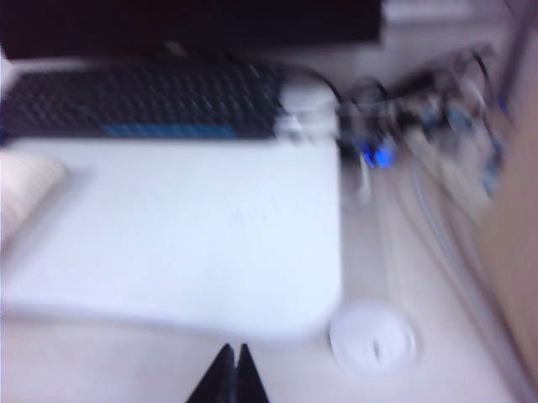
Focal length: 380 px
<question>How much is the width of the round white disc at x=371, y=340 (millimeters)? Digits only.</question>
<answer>72</answer>
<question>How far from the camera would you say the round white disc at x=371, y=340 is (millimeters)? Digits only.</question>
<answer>320</answer>
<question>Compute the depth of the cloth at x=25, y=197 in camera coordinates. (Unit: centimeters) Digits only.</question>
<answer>39.5</answer>
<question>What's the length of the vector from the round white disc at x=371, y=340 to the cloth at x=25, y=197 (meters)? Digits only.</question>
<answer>0.366</answer>
